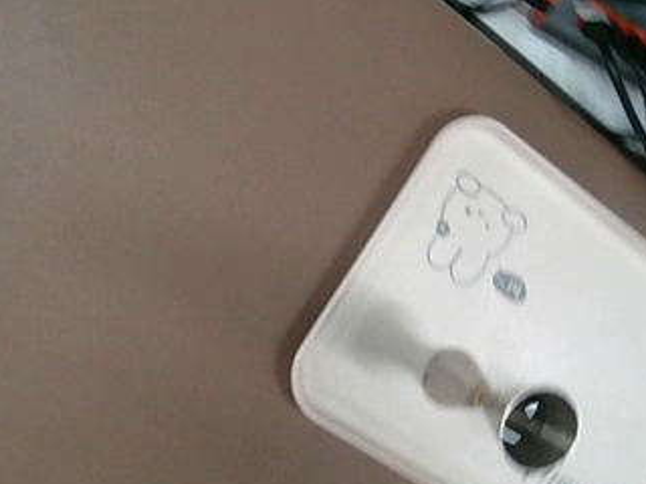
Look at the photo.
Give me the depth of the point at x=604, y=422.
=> 22 in
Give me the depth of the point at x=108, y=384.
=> 18 in
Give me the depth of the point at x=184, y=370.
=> 19 in
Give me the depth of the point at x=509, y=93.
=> 20 in
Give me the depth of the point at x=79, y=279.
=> 18 in
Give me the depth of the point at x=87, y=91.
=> 18 in
